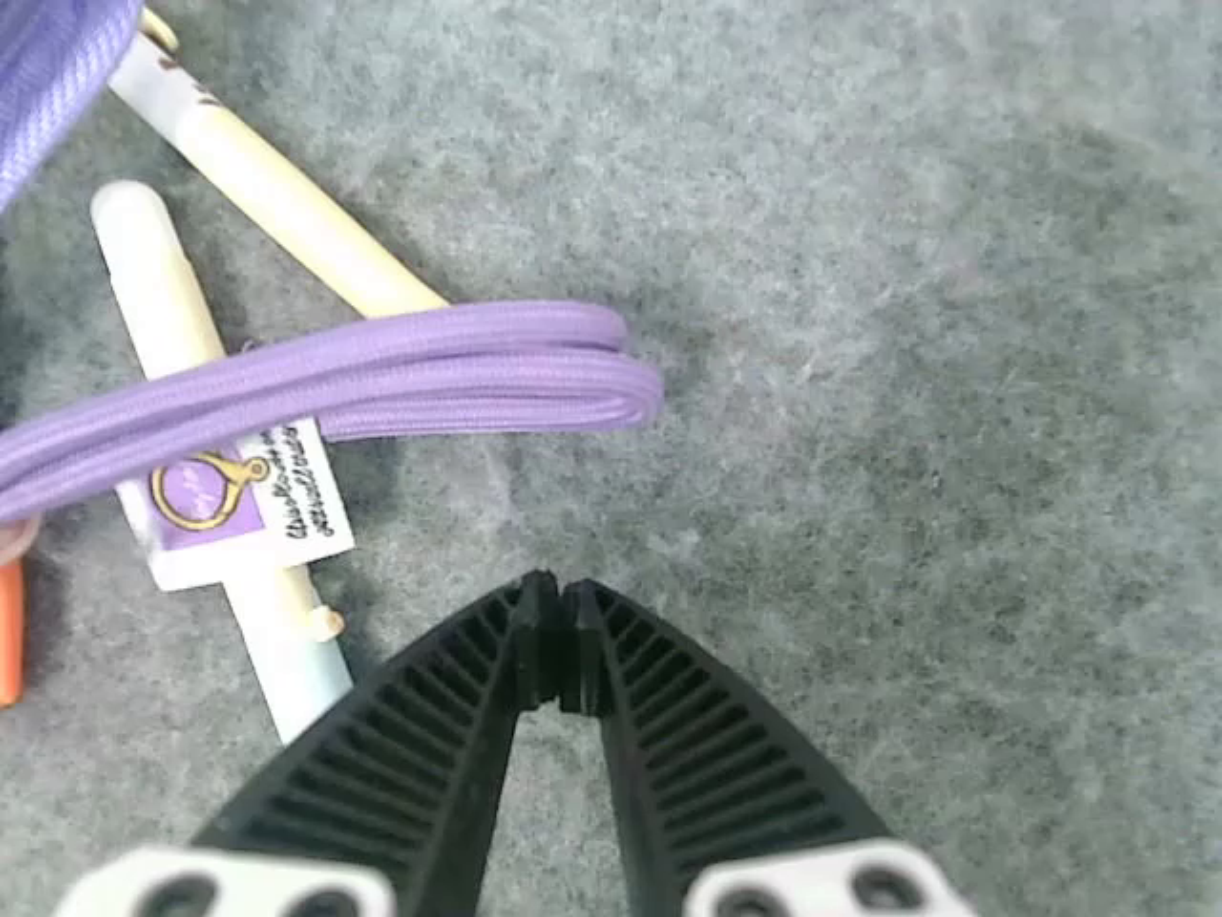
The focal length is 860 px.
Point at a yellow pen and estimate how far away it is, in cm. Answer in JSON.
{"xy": [287, 199], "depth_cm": 15.0}
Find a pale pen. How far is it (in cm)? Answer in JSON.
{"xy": [184, 325], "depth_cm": 14.6}
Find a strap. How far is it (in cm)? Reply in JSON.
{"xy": [346, 392], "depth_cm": 12.5}
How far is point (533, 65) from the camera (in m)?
0.156
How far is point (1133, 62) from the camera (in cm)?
15.3
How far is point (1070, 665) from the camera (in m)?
0.139
